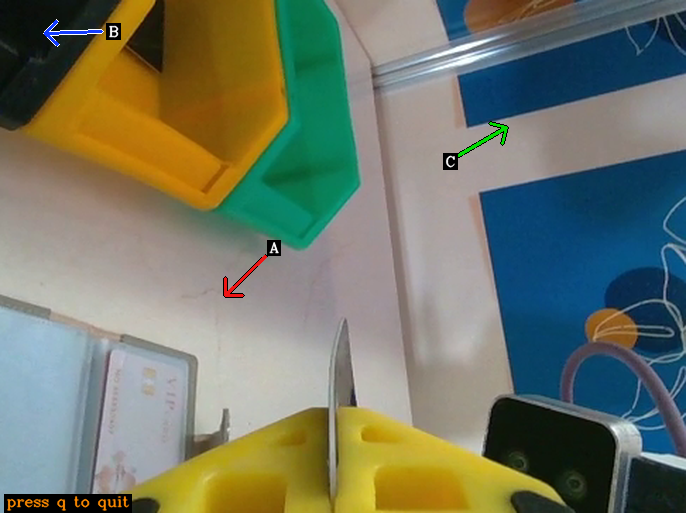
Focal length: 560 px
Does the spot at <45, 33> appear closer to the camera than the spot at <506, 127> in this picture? Yes
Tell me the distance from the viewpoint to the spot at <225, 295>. About 351 millimeters
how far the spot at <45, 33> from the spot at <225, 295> About 200 millimeters
